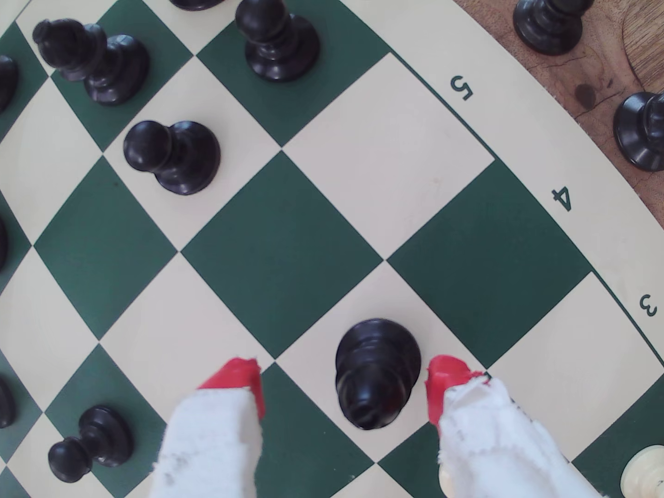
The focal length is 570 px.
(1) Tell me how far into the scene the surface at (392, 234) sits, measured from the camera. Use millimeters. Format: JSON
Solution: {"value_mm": 135}
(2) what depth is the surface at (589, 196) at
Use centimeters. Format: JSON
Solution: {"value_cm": 12.9}
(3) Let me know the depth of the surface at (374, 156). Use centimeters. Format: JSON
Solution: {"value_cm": 13.5}
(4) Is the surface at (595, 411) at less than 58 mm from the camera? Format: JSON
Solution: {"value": false}
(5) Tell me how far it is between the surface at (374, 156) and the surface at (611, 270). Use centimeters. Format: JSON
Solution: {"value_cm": 6.6}
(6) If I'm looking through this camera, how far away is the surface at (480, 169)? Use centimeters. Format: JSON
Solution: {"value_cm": 13.2}
